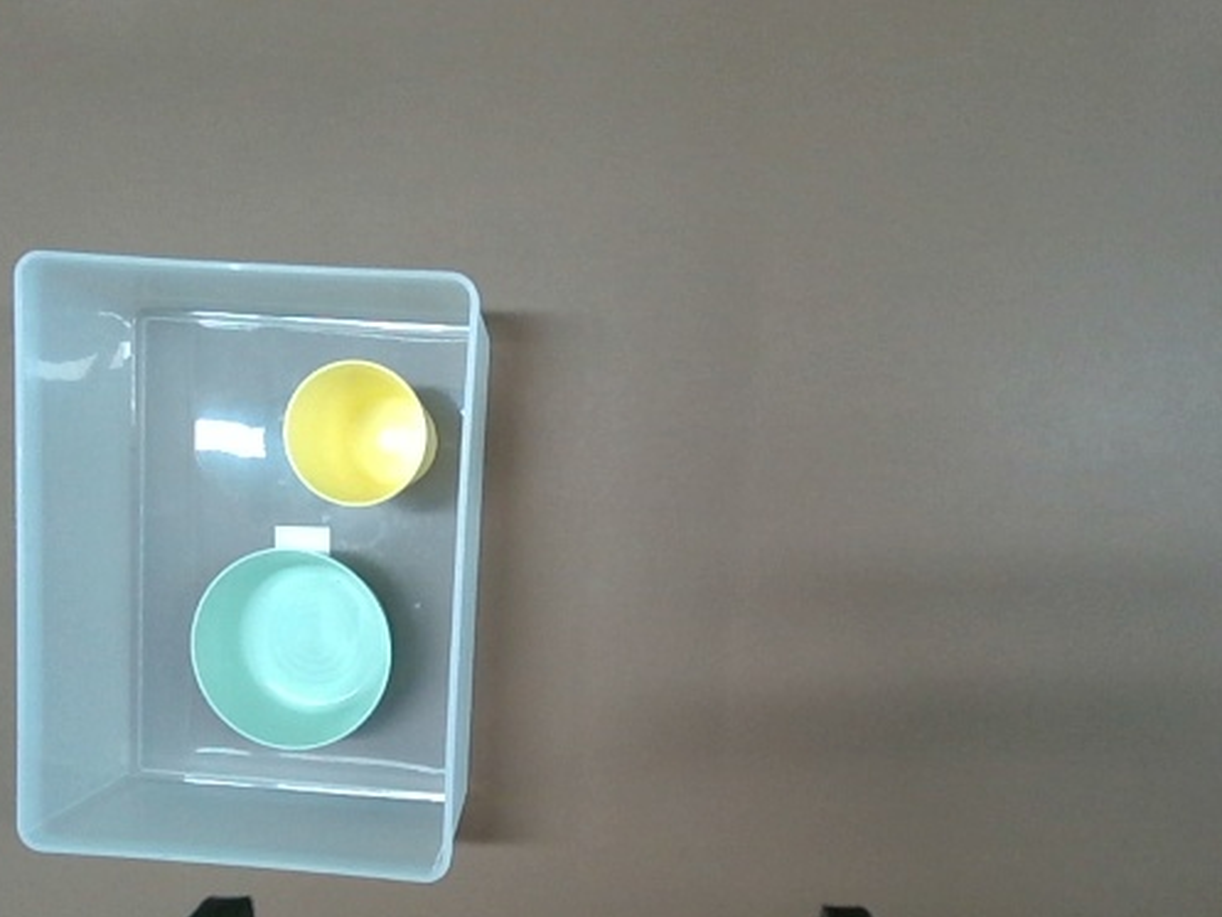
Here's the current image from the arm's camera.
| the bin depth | 547 mm |
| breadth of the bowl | 119 mm |
